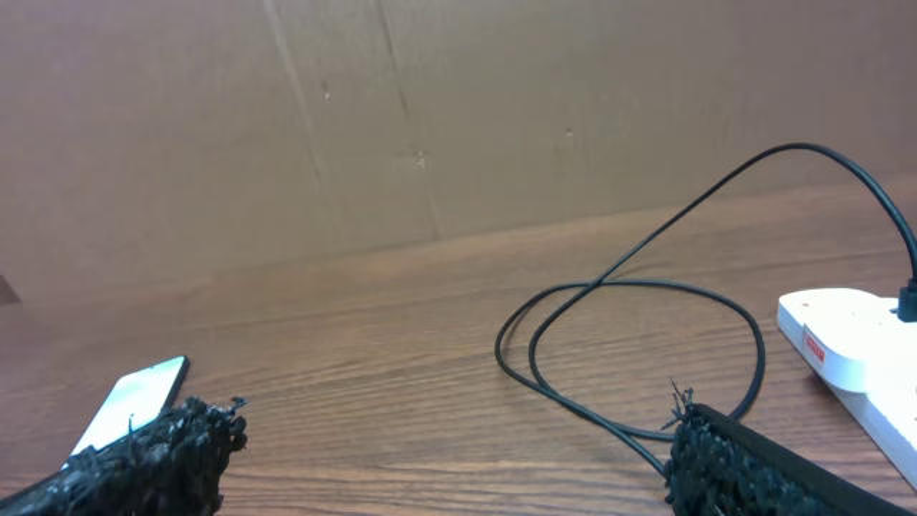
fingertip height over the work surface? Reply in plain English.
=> The drop is 0.187 meters.
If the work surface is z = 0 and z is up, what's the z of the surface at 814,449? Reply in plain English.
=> Its height is 0.000 meters.
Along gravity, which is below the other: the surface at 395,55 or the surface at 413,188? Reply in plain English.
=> It's the surface at 413,188.
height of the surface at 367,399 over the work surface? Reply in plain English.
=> It's 0.000 meters up.
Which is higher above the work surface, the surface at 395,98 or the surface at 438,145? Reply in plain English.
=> It's the surface at 395,98.
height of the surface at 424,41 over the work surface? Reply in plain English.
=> Its height is 0.249 meters.
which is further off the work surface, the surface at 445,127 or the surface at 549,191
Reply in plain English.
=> It's the surface at 445,127.
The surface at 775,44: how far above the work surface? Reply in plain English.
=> It's 0.163 meters up.
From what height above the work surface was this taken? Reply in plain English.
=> The camera is at 0.259 meters.
